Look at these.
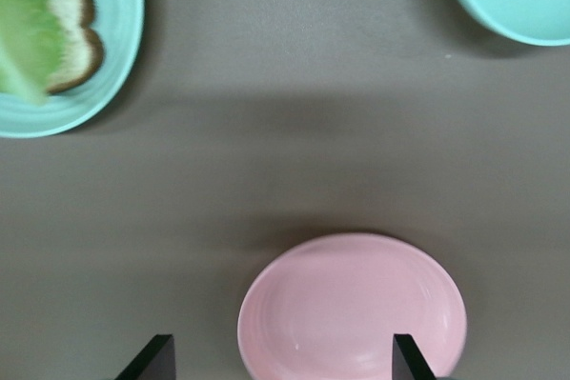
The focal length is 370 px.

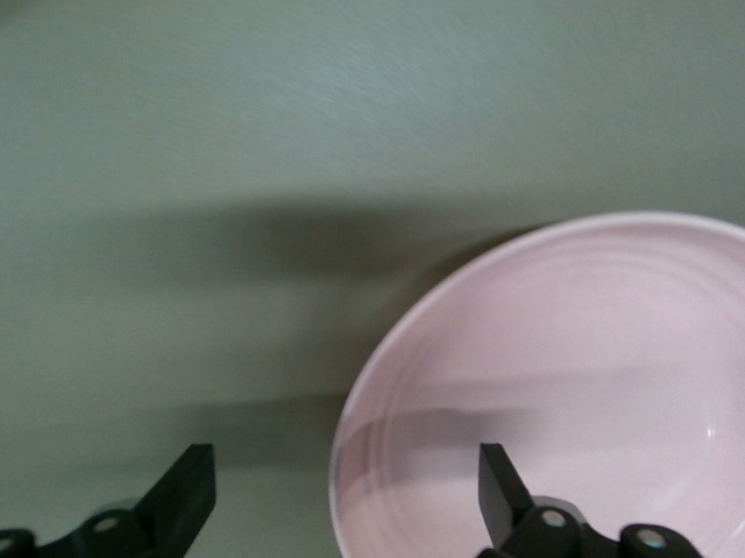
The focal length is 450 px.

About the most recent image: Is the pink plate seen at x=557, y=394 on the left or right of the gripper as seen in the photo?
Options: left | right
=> right
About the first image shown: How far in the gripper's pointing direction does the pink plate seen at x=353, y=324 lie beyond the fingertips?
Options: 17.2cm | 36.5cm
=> 17.2cm
